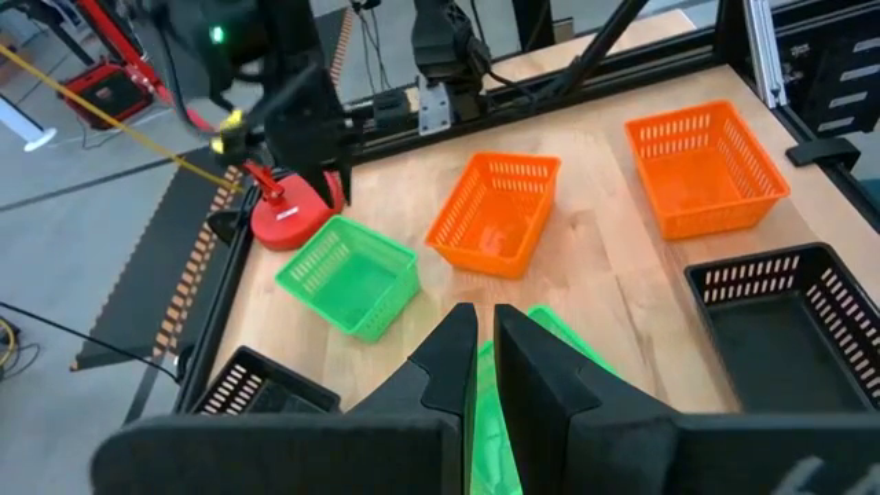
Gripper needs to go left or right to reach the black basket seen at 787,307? right
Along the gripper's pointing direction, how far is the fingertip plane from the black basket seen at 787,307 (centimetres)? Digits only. 25.1
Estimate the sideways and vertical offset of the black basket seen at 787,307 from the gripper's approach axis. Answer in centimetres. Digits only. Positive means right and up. [29.0, -12.2]
